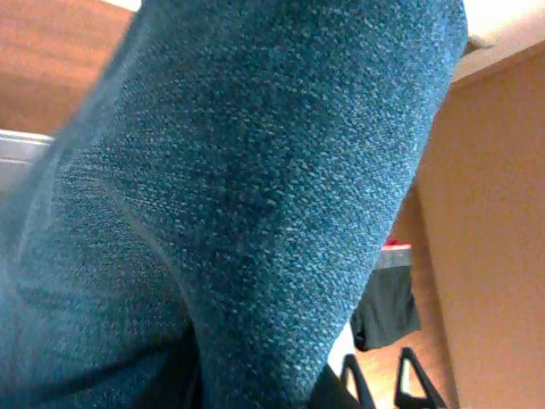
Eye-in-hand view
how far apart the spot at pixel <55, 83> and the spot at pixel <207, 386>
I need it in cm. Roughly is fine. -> 49 cm
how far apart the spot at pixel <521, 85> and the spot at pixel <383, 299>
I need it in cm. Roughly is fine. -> 57 cm
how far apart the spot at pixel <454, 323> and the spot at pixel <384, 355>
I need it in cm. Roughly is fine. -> 28 cm
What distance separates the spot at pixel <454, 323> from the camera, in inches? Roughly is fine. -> 36 in
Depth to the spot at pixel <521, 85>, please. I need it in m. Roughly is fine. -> 0.84 m
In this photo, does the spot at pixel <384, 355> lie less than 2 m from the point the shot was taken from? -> yes
